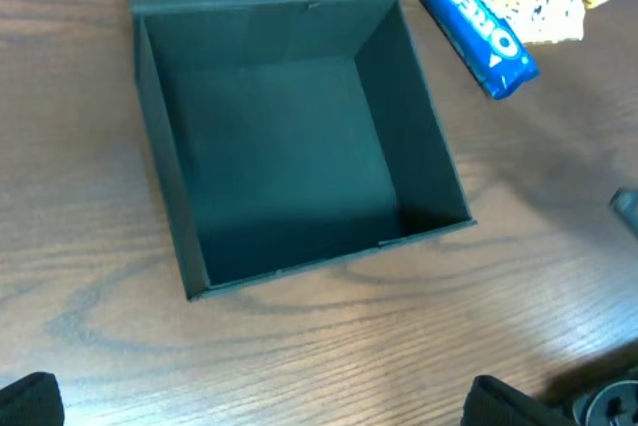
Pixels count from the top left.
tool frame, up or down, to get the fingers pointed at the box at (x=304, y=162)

down

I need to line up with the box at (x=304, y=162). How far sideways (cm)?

right by 3.9 cm

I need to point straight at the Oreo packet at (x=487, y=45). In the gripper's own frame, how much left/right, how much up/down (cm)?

right by 21.2 cm / up by 5.9 cm

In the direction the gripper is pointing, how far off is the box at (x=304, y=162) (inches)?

approx. 11.4 in

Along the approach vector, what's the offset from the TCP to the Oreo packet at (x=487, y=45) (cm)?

approx. 37.0 cm

